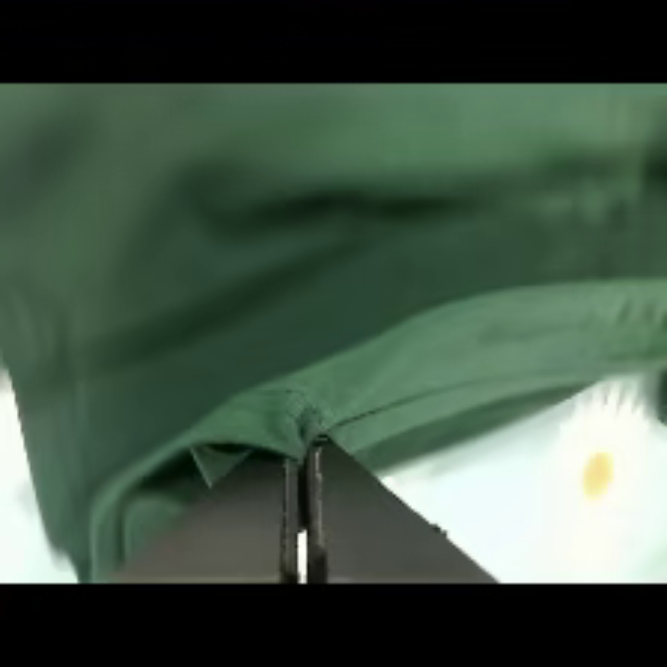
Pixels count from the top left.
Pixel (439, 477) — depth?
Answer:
39.3 centimeters
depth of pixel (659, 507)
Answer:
54.0 centimeters
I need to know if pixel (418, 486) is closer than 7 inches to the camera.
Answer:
no
